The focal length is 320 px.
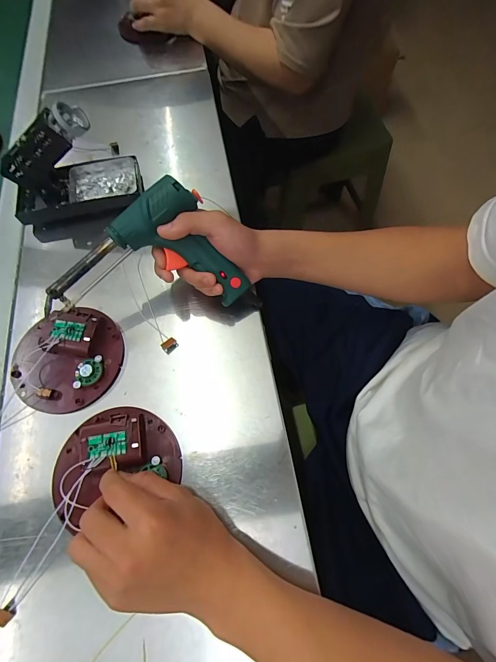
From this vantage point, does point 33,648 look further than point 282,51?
No

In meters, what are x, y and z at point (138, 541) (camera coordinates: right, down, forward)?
(-0.077, 0.147, 0.221)

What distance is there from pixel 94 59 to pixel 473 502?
4.598ft

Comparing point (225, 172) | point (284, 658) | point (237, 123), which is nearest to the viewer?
point (284, 658)

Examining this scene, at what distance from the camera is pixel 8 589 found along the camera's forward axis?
0.925 feet

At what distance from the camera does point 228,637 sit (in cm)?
23.6

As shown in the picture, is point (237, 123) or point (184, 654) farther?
point (237, 123)

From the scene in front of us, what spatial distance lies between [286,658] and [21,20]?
5.376 feet

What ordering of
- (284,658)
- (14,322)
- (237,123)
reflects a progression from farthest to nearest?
1. (237,123)
2. (14,322)
3. (284,658)

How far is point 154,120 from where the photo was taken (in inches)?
20.88

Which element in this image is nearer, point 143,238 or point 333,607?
point 333,607

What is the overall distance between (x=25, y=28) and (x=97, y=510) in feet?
4.97

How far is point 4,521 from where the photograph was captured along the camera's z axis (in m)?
0.30

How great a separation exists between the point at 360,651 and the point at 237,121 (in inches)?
37.26

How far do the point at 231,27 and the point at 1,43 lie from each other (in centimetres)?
106.2

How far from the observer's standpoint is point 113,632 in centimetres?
26.8

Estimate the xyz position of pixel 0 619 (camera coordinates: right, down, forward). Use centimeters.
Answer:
(-21.0, 24.5, 26.9)

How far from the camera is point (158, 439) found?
31.7 centimetres

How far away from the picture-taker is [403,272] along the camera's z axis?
0.36 m

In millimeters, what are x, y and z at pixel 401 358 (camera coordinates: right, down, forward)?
(211, 38, 434)

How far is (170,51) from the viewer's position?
0.62 meters

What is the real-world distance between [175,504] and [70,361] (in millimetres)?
207

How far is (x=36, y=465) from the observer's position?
1.061 ft
